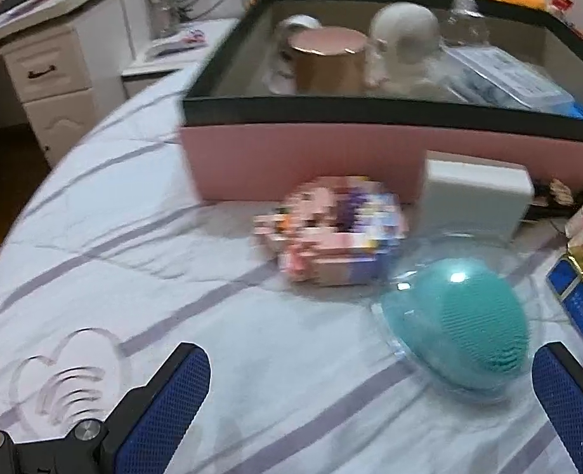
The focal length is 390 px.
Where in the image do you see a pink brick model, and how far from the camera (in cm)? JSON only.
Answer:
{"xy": [336, 228], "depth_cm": 16.0}

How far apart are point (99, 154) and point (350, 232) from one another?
18.6 centimetres

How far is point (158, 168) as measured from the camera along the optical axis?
0.742ft

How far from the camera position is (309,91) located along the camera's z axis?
213mm

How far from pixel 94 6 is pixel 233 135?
3.299ft

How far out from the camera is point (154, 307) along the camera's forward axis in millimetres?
162

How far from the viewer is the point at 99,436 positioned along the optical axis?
0.231ft

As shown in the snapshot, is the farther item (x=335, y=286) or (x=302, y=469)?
(x=335, y=286)

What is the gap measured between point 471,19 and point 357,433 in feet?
1.102

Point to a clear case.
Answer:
[457, 323]

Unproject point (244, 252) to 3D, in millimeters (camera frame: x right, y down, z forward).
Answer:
(-22, 7, 179)

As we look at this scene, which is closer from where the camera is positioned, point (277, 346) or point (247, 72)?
point (277, 346)

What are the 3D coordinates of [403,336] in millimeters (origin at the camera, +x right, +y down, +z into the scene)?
(42, 38, 141)

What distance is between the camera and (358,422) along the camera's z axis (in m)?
0.124

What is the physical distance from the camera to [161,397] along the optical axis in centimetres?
8.7

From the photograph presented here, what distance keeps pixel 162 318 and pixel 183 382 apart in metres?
0.064

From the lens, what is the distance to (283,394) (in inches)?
5.25

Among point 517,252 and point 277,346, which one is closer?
point 277,346

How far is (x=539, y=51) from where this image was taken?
30.1 cm

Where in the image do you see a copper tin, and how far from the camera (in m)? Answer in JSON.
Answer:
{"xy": [328, 60], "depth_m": 0.196}
